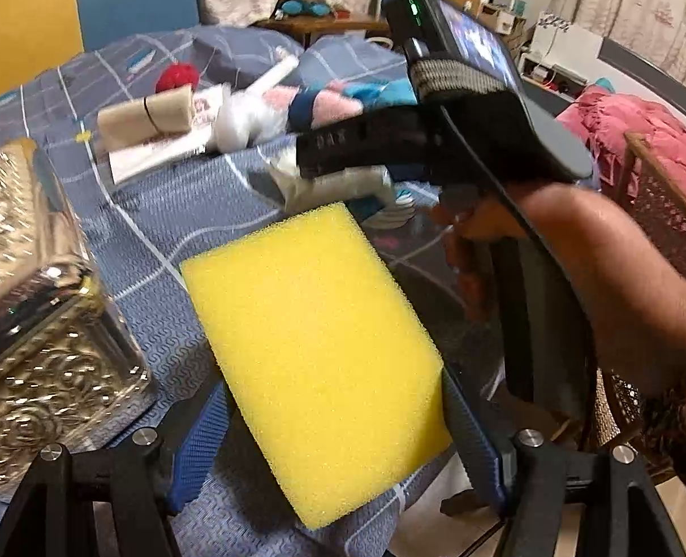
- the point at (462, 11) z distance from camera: 14.7 cm
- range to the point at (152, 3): 64.8 cm
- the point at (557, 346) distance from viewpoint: 12.2 cm
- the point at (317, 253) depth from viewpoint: 12.6 cm
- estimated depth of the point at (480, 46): 14.1 cm
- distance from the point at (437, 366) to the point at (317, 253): 5.8 cm
